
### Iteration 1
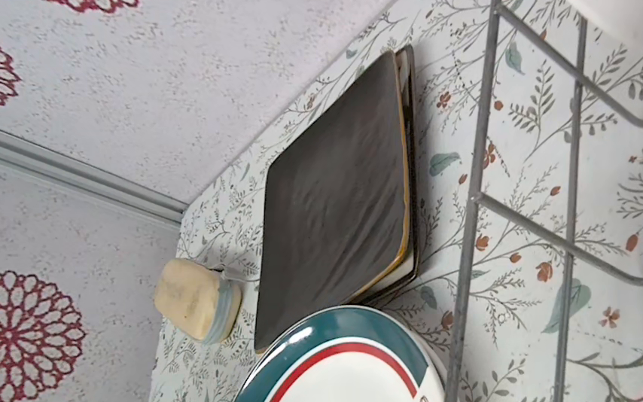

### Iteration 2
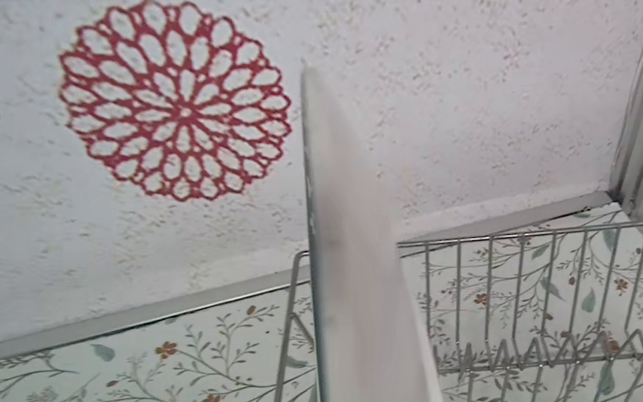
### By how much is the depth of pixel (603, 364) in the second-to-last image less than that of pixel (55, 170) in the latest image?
276 millimetres

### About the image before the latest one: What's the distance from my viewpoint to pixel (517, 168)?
316 millimetres

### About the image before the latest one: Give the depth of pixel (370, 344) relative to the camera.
326 millimetres

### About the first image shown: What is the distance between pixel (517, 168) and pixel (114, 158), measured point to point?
712 millimetres

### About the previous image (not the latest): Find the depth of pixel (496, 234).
310 millimetres

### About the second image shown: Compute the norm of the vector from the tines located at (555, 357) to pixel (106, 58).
425 millimetres

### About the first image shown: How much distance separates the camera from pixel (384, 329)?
313 millimetres

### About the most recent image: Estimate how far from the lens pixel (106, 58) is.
445 millimetres

